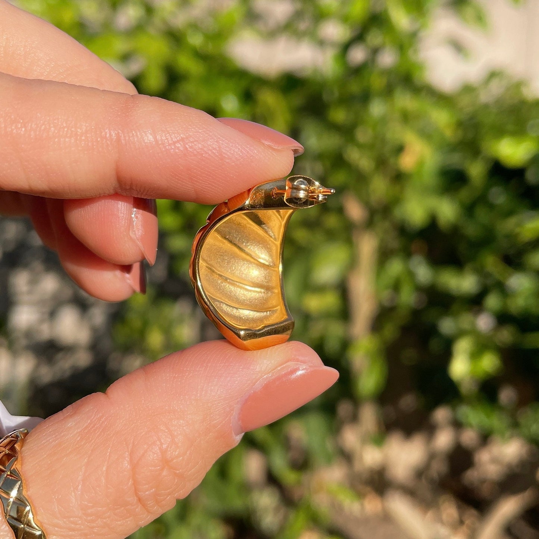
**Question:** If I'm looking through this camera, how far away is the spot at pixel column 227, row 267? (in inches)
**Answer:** About 4.2 in.

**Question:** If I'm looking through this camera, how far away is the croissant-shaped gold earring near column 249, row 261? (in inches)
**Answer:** About 4.2 in.

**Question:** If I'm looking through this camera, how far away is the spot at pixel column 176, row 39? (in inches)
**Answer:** About 5.8 in.

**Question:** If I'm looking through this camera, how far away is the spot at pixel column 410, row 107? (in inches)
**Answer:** About 5.5 in.

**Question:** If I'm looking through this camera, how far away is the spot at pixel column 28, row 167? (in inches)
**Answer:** About 3.9 in.

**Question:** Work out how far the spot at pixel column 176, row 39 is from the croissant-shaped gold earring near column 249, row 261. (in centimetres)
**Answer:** Just about 6.1 cm.

